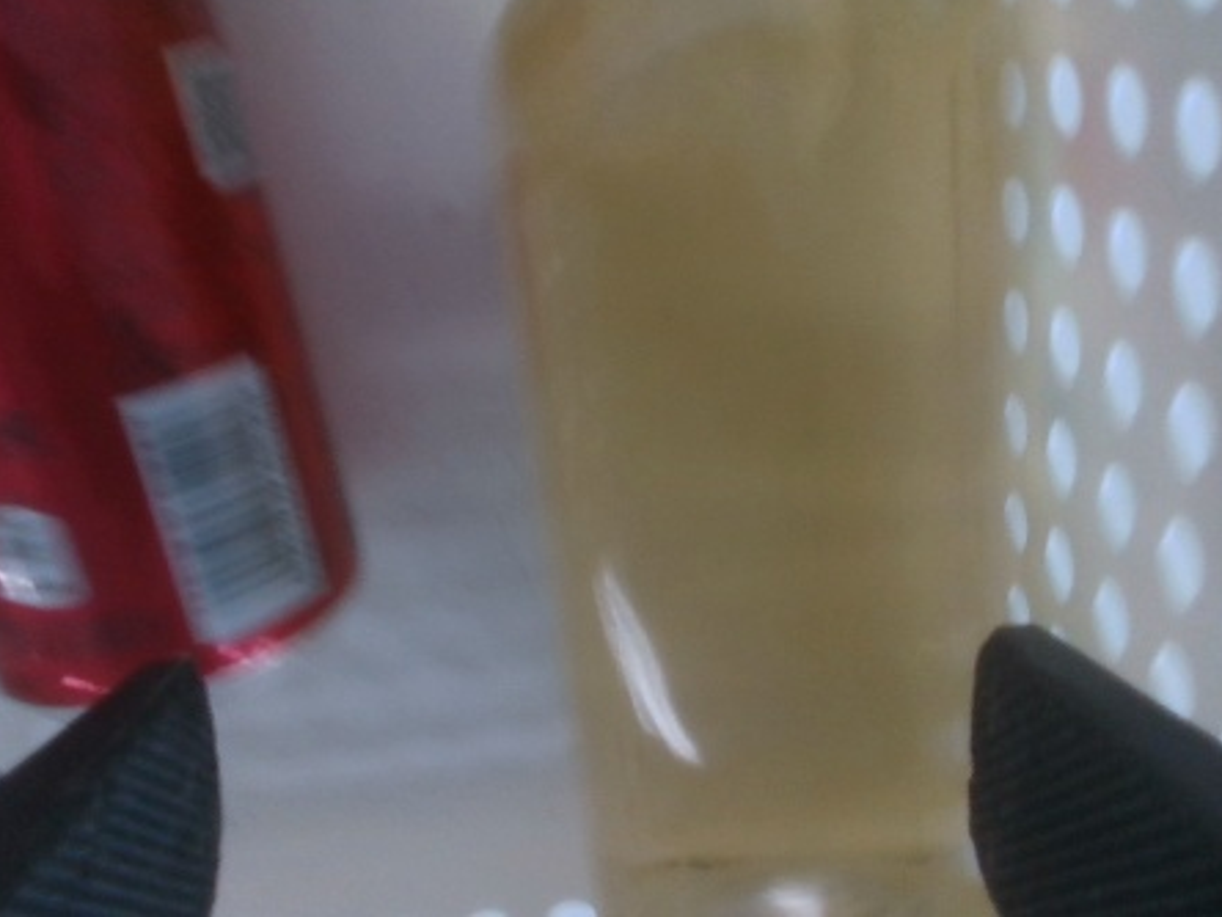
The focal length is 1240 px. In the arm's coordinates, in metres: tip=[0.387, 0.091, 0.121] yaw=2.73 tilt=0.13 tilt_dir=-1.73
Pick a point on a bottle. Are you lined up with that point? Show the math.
Bottle: at (744, 72)
Spot straight below the gripper: (611, 429)
Offset right in the picture ≈ 0.024 m
Offset up in the picture ≈ 0.061 m
Picture right, in the arm's axes = (cos(yaw), sin(yaw)) = (cos(2.73), sin(2.73)) = (-0.916, 0.400)
Picture up, in the arm's axes = (-sin(yaw), cos(yaw)) = (-0.400, -0.916)
Move = offset right * picture right + offset up * picture up = 0.024 * (-0.916, 0.400) + 0.061 * (-0.400, -0.916) = (-0.046, -0.046) m
Target = tip + move = (0.387, 0.091) + (-0.046, -0.046) = (0.341, 0.045) m
Length of the move = sqrt((-0.046)^2 + (-0.046)^2) = 0.065 m
Lined up (within 0.02 m)? 0.065 >= 0.02, so no
